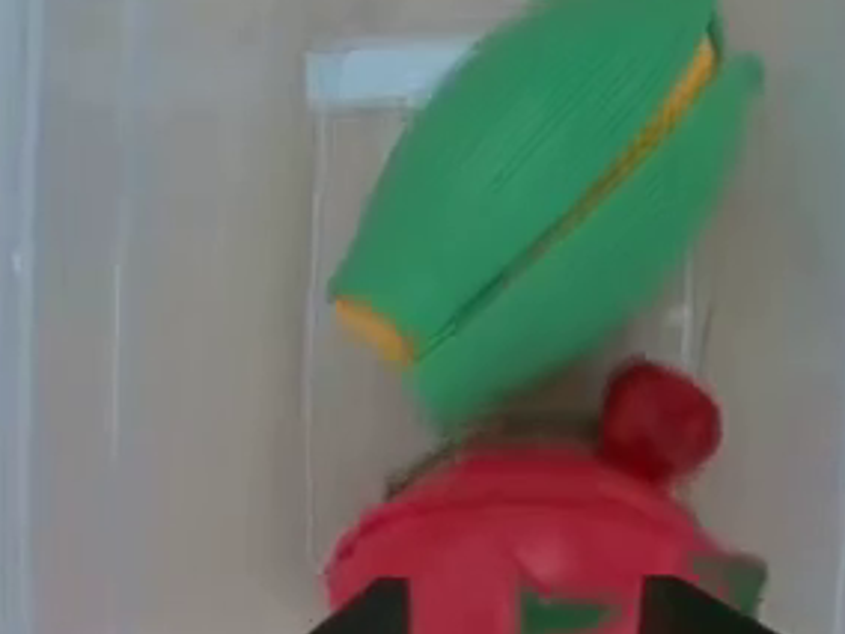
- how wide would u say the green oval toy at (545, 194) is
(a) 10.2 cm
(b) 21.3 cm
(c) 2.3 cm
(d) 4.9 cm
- d
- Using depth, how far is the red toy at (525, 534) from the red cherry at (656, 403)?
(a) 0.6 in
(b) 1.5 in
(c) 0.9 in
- b
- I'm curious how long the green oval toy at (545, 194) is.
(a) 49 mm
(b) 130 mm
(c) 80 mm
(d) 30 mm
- c
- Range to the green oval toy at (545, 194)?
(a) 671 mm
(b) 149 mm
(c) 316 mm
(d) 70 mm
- b
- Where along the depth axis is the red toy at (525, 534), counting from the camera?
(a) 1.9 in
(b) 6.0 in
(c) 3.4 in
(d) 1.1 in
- b
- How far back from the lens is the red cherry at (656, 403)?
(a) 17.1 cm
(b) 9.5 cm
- a
